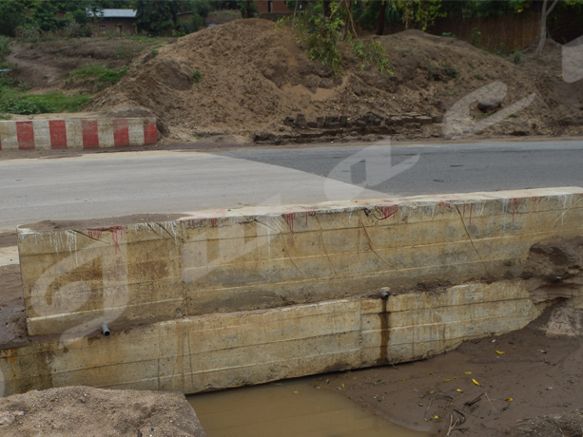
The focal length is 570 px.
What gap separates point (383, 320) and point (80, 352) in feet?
9.77

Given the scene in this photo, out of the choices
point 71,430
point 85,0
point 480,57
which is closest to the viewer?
point 71,430

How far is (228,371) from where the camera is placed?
17.9ft

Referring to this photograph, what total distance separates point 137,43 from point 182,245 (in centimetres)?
2506

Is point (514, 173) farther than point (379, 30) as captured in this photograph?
No

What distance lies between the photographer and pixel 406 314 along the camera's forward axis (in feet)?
19.6

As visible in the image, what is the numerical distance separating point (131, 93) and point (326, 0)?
763cm

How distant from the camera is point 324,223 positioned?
18.2ft

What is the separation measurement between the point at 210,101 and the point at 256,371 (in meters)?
16.2

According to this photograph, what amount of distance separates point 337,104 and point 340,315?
57.1ft

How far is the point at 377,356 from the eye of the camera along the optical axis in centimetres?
597

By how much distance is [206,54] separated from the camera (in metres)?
22.3

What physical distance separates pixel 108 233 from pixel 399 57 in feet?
72.1

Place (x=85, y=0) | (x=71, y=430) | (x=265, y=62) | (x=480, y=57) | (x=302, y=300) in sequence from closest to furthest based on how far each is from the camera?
(x=71, y=430) < (x=302, y=300) < (x=265, y=62) < (x=480, y=57) < (x=85, y=0)

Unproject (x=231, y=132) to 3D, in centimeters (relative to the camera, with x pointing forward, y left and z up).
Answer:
(1915, 204, 292)

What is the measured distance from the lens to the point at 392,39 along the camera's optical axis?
2634 centimetres

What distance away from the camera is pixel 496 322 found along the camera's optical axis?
6.36 m

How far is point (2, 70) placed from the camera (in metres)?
25.8

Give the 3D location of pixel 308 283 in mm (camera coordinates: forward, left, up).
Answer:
(5641, -170, -649)

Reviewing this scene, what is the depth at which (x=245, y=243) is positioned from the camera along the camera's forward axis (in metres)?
5.29

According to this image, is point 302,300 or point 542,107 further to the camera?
point 542,107

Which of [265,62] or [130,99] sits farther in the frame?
[265,62]

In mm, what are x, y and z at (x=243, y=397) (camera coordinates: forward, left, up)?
(5520, 466, -1753)
